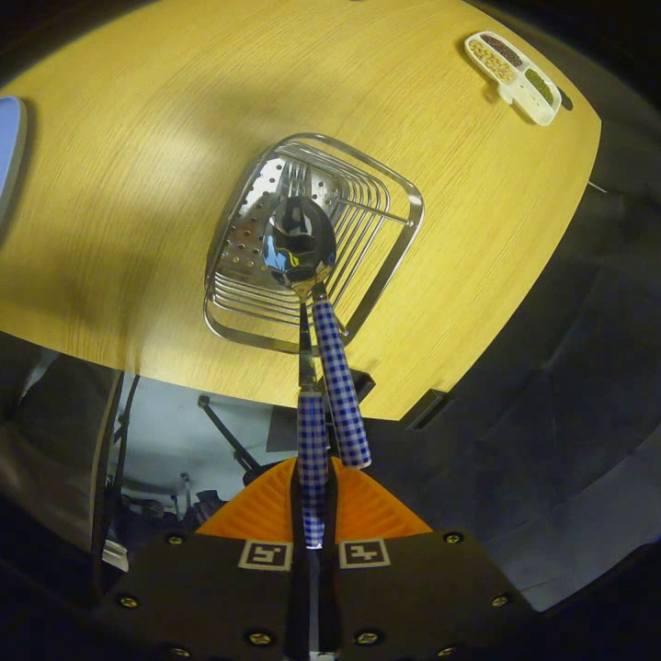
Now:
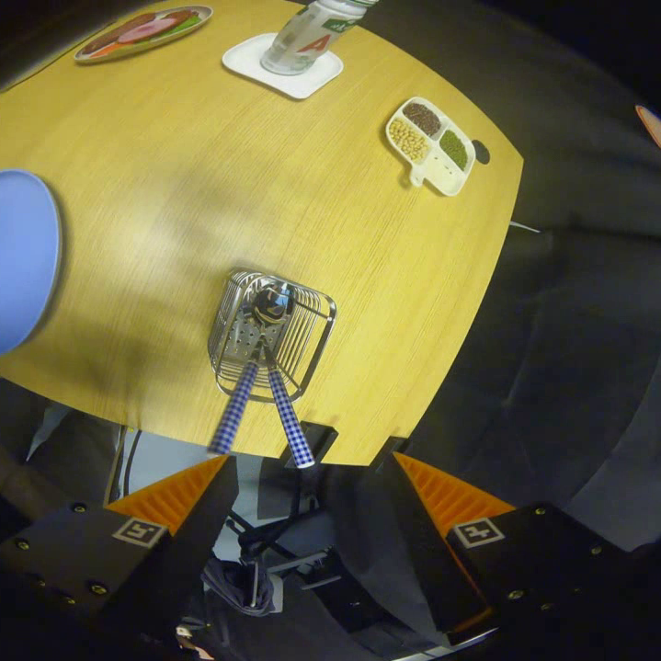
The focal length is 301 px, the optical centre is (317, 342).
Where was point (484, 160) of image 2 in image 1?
[568, 107]
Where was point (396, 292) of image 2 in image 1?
[472, 216]
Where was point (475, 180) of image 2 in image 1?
[561, 121]
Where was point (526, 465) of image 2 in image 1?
[552, 438]
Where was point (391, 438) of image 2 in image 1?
[430, 391]
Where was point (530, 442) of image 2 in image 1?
[563, 415]
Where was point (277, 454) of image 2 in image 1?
[292, 402]
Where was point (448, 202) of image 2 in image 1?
[535, 131]
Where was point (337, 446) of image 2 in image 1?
[371, 396]
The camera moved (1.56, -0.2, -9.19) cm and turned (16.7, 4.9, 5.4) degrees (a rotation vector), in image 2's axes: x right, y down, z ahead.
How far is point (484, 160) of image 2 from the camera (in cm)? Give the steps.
Same point in image 1: (568, 107)
Lens distortion: too large to triangulate
Depth by eye ≈ 36.7 cm
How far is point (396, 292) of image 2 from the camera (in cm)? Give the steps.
Same point in image 1: (472, 216)
Lens distortion: too large to triangulate
Depth by eye ≈ 38.3 cm
